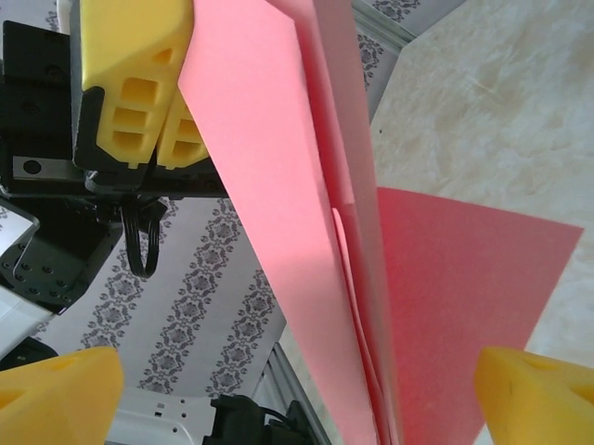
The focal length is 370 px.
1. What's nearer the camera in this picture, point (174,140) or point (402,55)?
Point (174,140)
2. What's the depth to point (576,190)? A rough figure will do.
~291 millimetres
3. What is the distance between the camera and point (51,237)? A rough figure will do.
~229 millimetres
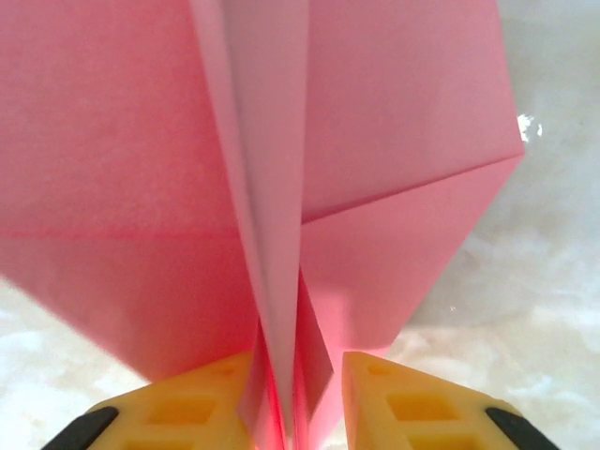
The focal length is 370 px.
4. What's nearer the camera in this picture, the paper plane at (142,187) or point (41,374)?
The paper plane at (142,187)
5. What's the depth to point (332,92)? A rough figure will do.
~78 millimetres
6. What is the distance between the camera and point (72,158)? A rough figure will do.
~82 millimetres
